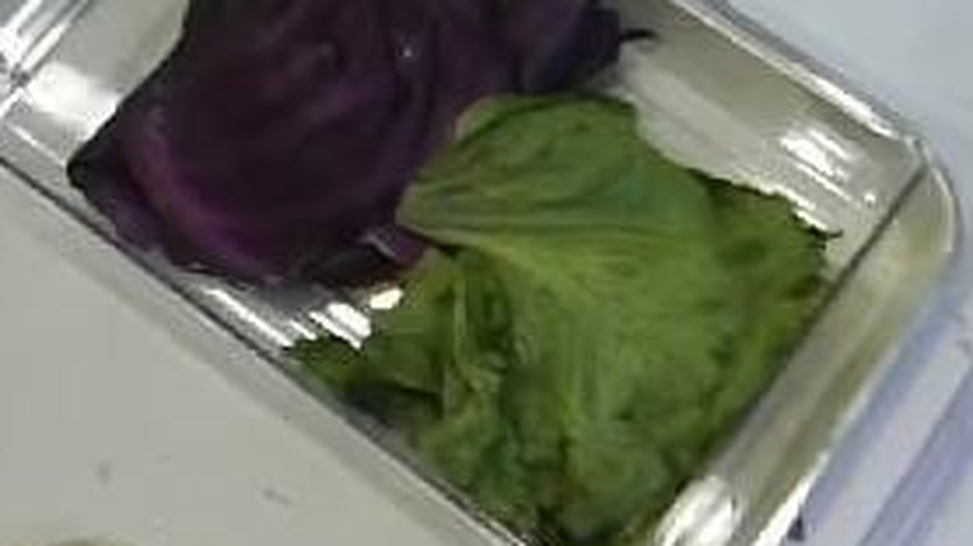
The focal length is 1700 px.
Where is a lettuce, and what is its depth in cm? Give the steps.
Position in the image: (593, 309)
Edges: (406, 190), (728, 425)
Size in pixels = sqrt((728 - 406)^2 + (425 - 190)^2) = 399 px
Actual size ≈ 9.6 cm
Depth = focal length * actual size / size in pixels = 1700 * 9.6 / 399 = 40.9 cm
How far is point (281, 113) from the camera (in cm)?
41.1
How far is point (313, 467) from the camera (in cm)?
42.8
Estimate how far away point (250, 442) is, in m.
0.429
